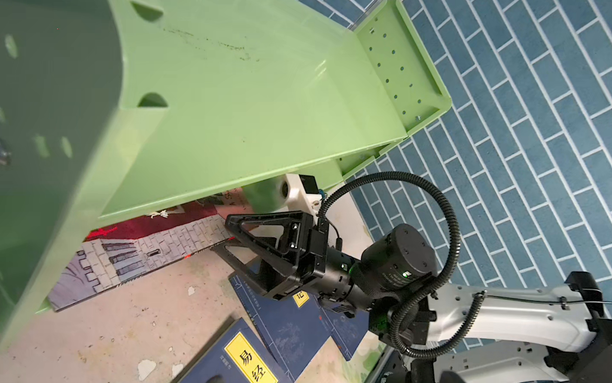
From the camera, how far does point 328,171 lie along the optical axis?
22.19 inches

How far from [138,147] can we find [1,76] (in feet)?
0.17

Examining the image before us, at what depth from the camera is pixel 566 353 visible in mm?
301

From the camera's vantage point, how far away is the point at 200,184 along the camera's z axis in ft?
0.54

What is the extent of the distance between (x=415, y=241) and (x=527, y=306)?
151 millimetres

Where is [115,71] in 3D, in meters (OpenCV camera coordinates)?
(-0.041, -0.024, 0.069)

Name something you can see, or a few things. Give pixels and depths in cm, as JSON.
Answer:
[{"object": "red-and-grey book", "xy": [144, 244], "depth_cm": 27.9}]

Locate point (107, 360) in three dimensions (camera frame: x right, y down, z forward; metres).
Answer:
(-0.215, 0.172, 0.322)

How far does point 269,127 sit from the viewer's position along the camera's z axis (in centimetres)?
23.3

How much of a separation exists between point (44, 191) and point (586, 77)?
2.703 ft

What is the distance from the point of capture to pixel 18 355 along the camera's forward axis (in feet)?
0.93

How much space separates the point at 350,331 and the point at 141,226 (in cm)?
44.8

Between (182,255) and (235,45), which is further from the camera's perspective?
(182,255)

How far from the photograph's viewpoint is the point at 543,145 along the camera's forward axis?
610 mm

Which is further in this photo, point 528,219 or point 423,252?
point 528,219

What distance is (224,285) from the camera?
45.2 centimetres

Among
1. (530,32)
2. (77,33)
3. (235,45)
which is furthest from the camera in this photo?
(530,32)

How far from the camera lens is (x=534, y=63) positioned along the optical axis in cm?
60.6
